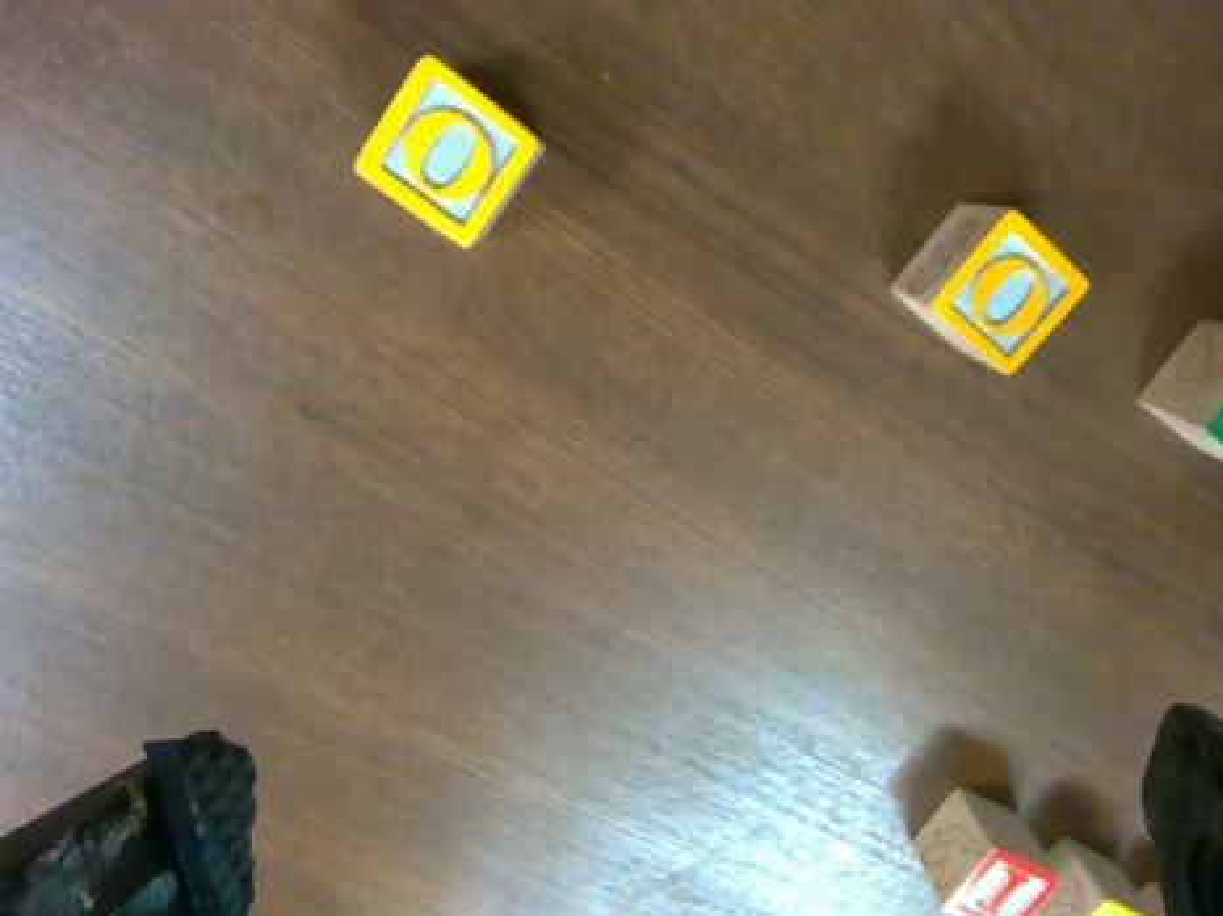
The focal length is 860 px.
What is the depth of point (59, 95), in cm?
20.7
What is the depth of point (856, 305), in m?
0.241
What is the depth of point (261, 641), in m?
0.260
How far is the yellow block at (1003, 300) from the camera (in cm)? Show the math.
Physical span ≈ 3.0 cm
Opposite edges: (968, 340), (1050, 247)
Apparent span = √((1050 - 968)² + (340 - 247)²) = 124 px
Depth = focal length · physical span / apparent span = 860 · 3.0 / 124 = 20.8 cm
